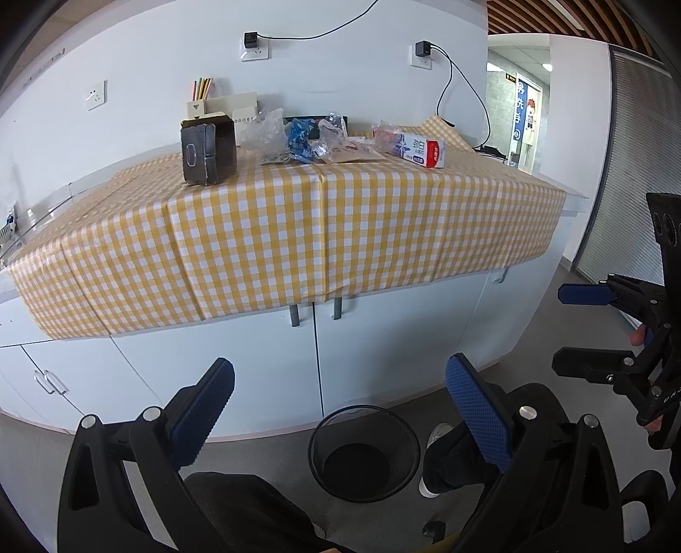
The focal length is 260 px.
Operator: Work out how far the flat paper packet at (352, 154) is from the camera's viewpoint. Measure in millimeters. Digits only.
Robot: 353
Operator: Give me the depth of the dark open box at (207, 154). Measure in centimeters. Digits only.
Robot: 25.2
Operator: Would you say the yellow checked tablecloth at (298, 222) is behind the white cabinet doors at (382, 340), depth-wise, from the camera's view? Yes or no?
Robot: no
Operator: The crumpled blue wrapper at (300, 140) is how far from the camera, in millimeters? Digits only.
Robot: 363
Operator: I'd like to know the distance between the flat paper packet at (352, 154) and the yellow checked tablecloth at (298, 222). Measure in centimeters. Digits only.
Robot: 14.4
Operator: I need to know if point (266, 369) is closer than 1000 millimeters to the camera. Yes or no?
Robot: yes
